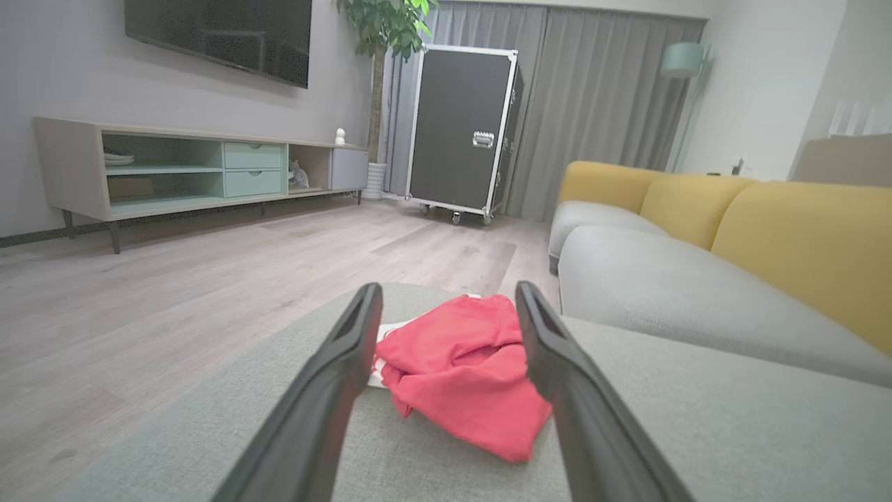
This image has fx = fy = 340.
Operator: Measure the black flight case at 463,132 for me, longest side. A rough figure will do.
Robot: At its longest, the black flight case at 463,132 measures roughly 1.2 m.
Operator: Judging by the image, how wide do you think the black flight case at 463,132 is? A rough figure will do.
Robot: The real width of the black flight case at 463,132 is roughly 0.7 m.
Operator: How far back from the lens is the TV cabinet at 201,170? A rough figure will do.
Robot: The depth of the TV cabinet at 201,170 is 1.6 m.
